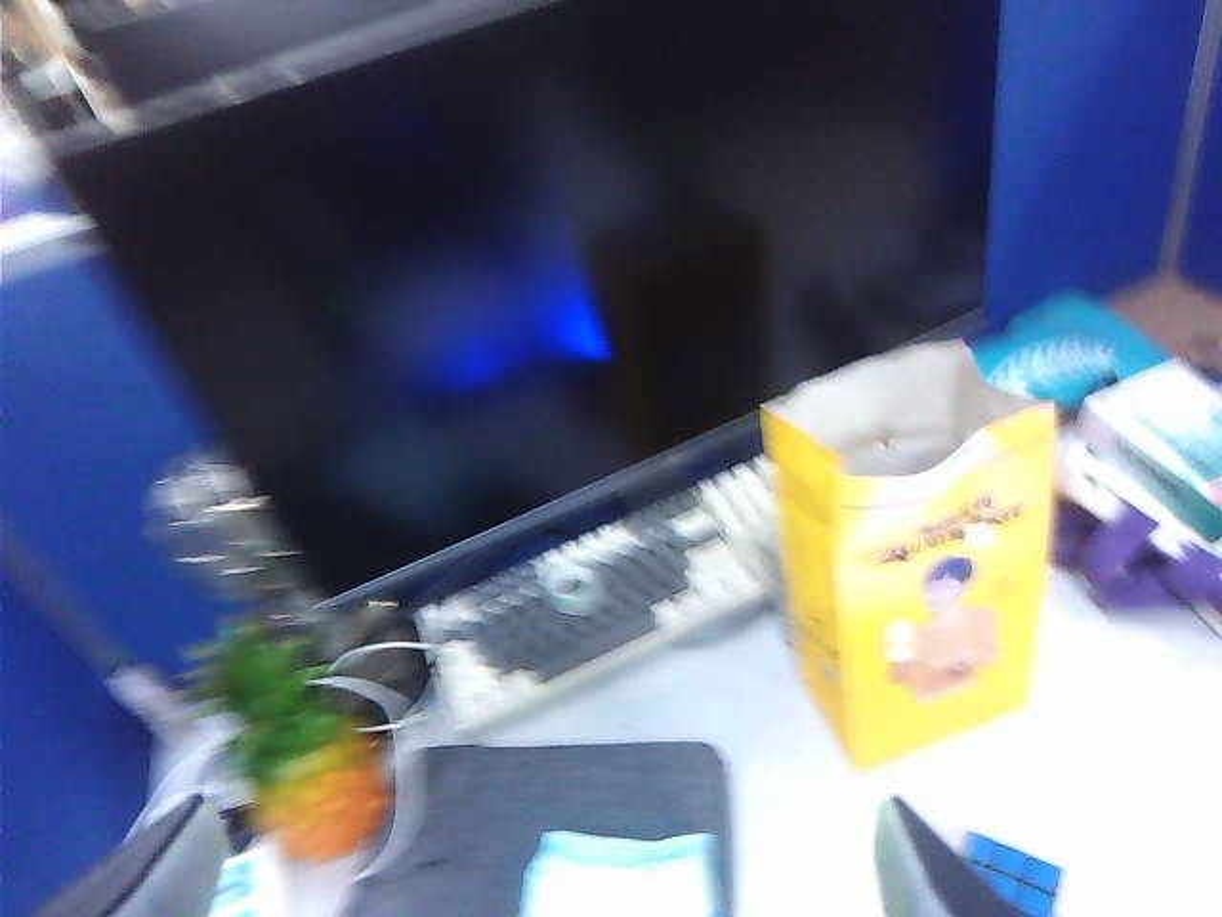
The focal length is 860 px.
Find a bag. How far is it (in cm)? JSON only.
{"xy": [944, 520], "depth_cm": 53.4}
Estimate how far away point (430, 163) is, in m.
0.52
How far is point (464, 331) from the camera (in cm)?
58.9
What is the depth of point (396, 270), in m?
0.55
